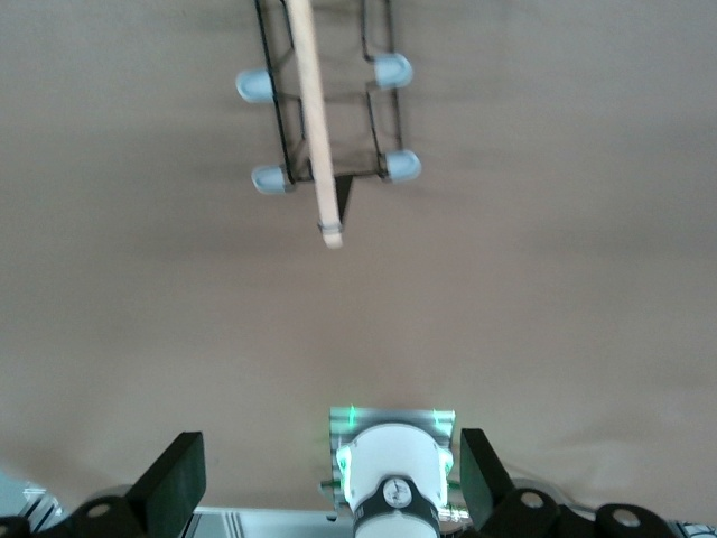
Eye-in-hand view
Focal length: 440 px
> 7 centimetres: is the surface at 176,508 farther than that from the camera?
Yes.
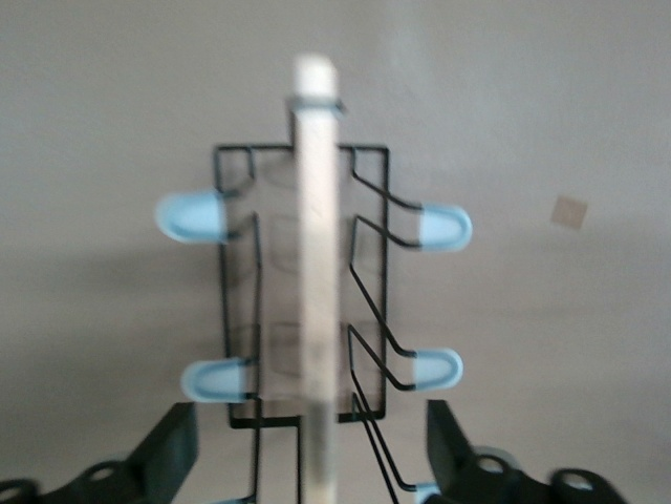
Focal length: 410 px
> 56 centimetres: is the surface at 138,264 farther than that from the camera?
No.
